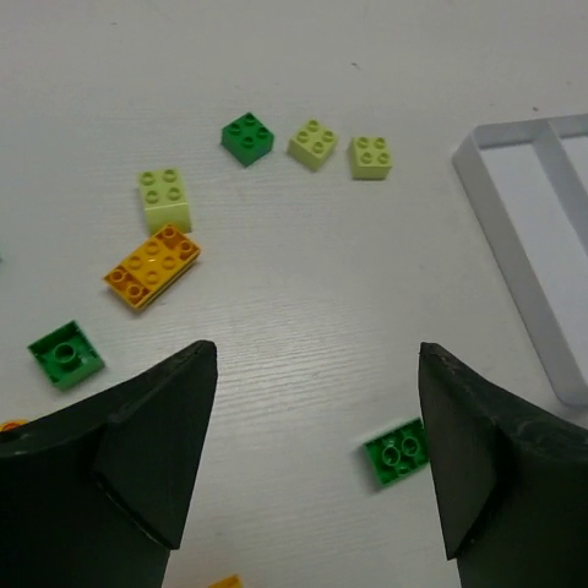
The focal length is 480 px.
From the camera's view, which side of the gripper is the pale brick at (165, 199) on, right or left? left
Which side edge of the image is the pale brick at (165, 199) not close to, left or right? right
